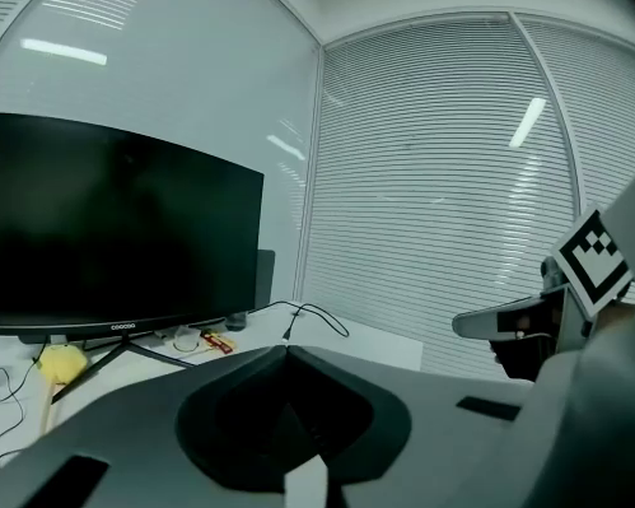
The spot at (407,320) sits 0.69 m from the camera.
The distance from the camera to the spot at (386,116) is 0.71 m.
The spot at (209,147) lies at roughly 0.46 m from the camera.
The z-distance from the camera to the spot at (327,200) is 0.87 m.
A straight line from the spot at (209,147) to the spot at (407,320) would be 0.89 m long.
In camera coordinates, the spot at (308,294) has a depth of 0.92 m.
